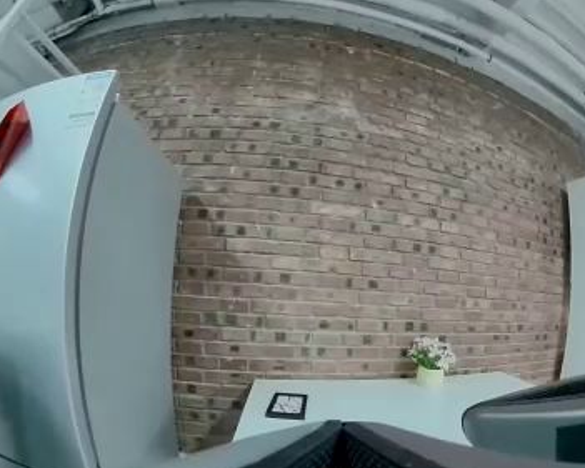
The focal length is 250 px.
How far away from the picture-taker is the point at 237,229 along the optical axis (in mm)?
988

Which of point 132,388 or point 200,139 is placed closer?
point 132,388

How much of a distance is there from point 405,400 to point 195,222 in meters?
1.013

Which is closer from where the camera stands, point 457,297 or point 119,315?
point 119,315

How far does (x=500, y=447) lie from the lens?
70 millimetres

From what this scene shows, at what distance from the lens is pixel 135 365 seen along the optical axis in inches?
22.84

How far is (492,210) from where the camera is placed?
1.050 m

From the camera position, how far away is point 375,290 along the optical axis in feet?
3.127

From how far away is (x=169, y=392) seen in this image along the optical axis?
30.07 inches

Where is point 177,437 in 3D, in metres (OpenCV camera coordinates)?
(-0.528, 0.807, 0.808)

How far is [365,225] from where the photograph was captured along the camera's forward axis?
1.005 meters

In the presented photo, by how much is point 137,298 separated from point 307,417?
0.569m

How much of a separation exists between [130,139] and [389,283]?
0.968 metres

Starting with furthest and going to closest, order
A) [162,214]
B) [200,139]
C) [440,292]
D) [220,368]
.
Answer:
[200,139] → [440,292] → [220,368] → [162,214]

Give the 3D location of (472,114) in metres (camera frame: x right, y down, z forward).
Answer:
(0.926, -0.713, 1.159)

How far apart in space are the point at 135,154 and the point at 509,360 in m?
1.740

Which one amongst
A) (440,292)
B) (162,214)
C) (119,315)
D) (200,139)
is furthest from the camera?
(200,139)

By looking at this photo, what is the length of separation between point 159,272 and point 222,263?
24.4 cm

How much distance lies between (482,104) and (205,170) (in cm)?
148.2

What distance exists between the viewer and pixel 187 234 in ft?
3.216

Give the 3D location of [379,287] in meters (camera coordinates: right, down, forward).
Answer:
(0.348, 0.207, 0.956)

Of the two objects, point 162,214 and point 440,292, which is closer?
point 162,214

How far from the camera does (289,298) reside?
3.079 ft
